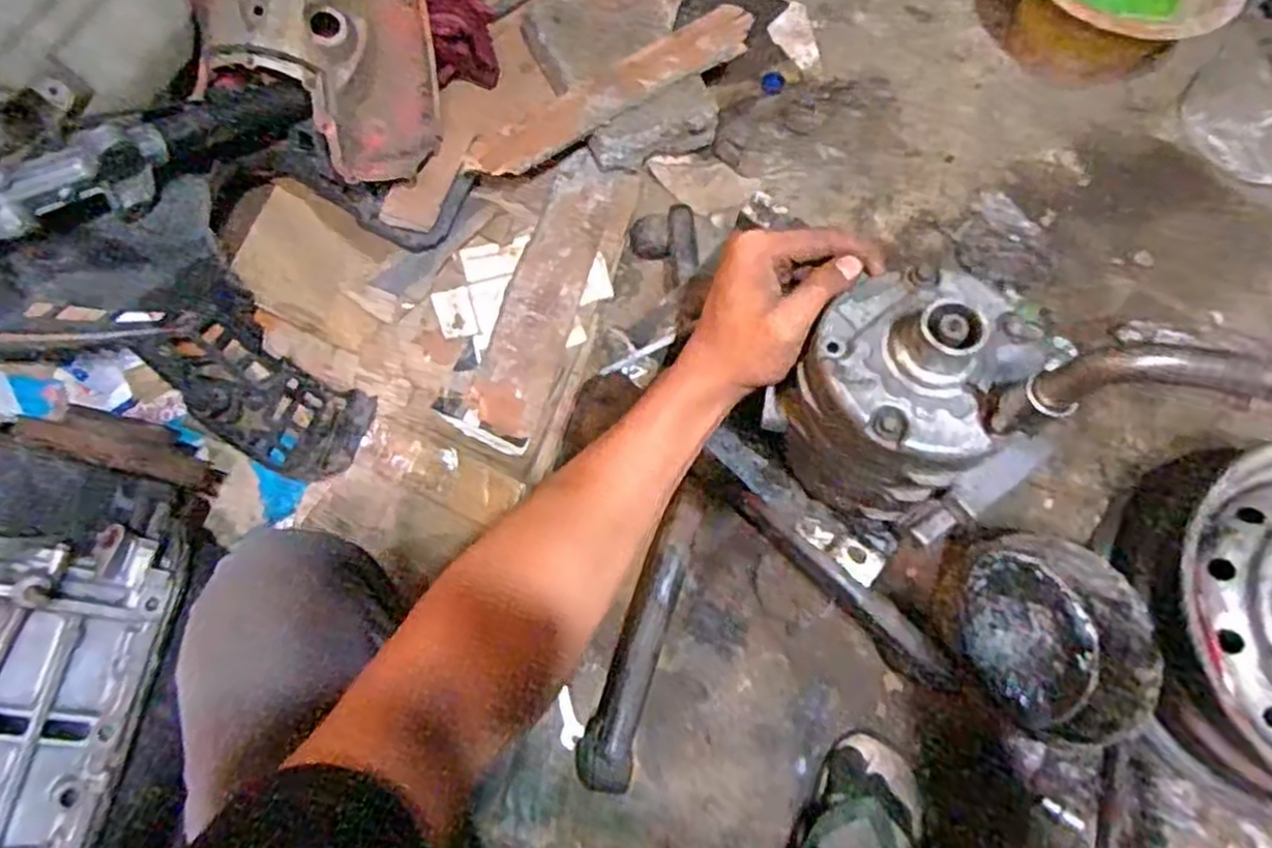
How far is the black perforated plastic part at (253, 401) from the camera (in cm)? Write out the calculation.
Endpoints: (150, 341), (348, 468)
Actual size: about 26.5 cm
Size in the image = sqrt((348 - 150)^2 + (468 - 341)^2) = 235 px
Focal length: about 790 px
Distance from the camera = focal length * actual size / size in the image = 790 * 26.5 / 235 = 89.1 cm
